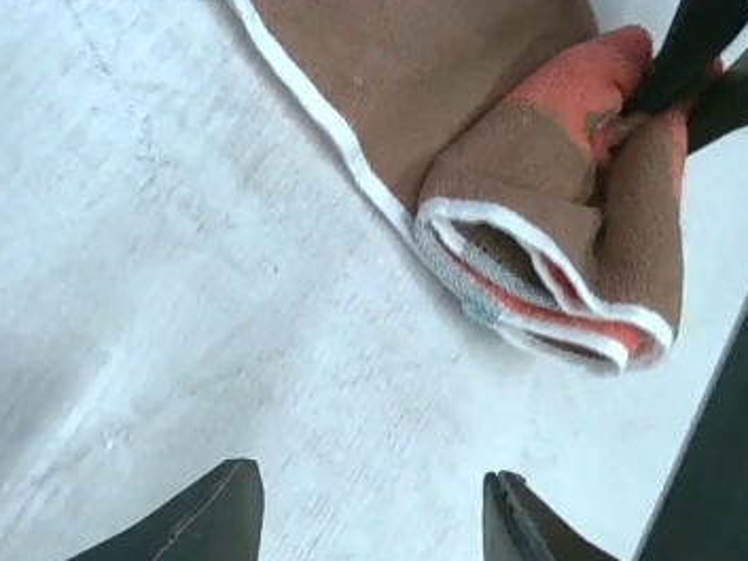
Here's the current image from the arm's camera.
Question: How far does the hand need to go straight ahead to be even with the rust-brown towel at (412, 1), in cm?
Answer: Roughly 18.2 cm.

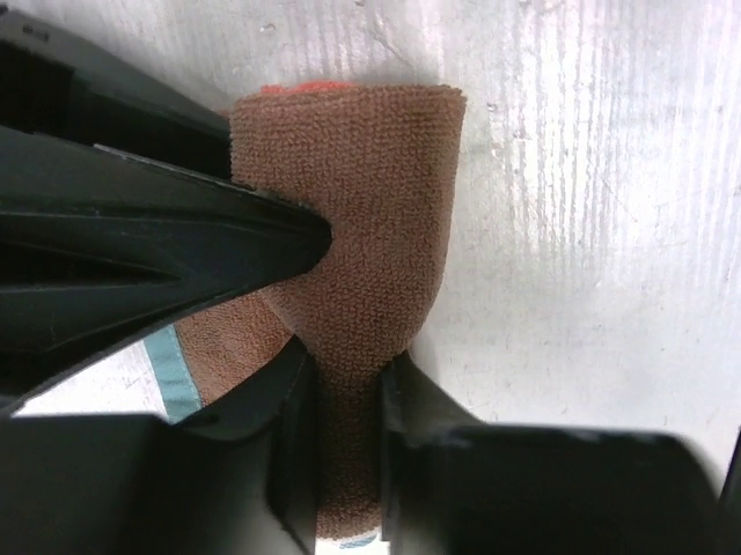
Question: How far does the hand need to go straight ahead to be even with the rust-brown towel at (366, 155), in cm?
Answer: Roughly 0.8 cm.

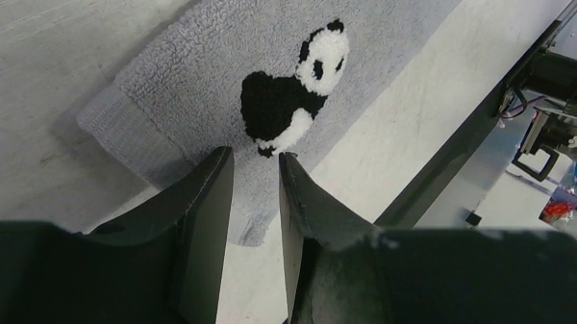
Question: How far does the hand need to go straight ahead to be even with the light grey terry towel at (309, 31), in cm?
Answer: Roughly 4.6 cm.

